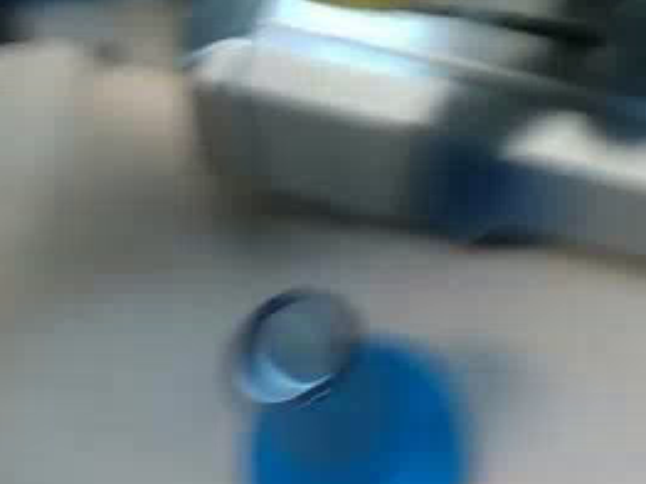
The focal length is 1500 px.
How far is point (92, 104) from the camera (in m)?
0.412
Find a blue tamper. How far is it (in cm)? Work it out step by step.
Position in the image: (356, 463)
Opposite edges: (249, 440), (457, 411)
Apparent size = √((457 - 249)² + (440 - 411)²) = 210 px
Real size ≈ 4.7 cm
Distance from the camera = focal length × real size / apparent size = 1500 × 4.7 / 210 = 33.6 cm
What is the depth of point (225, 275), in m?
0.376
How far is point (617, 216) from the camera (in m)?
0.326
